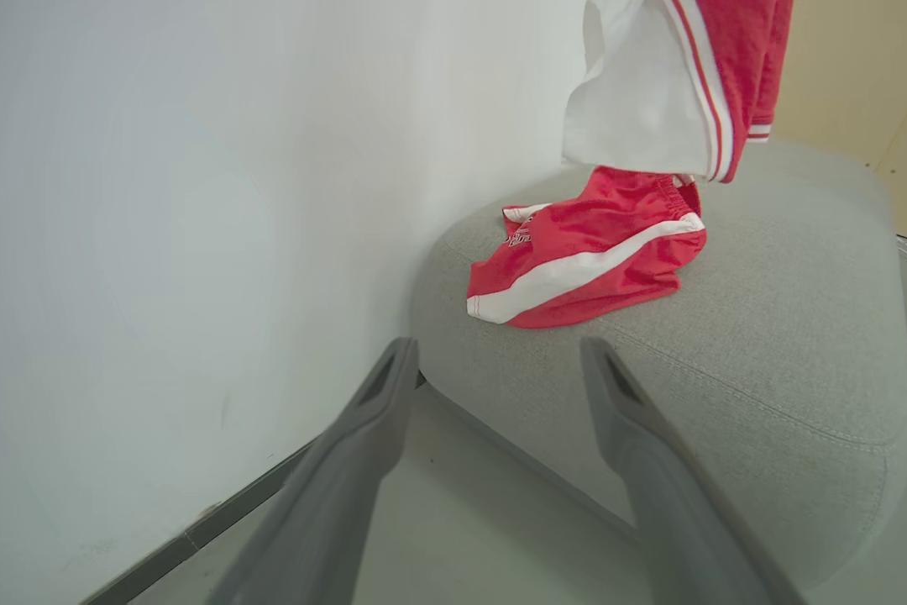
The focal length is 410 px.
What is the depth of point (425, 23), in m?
0.435
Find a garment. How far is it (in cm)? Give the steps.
Pixel: (591, 255)
Edges: (566, 200), (602, 314)
Size in the image = √((602 − 566)² + (314 − 200)²) = 120 px
Real size ≈ 12.9 cm
Depth = focal length × real size / size in the image = 410 × 12.9 / 120 = 44.1 cm
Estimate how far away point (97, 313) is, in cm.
32.3
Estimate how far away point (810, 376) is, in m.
0.355
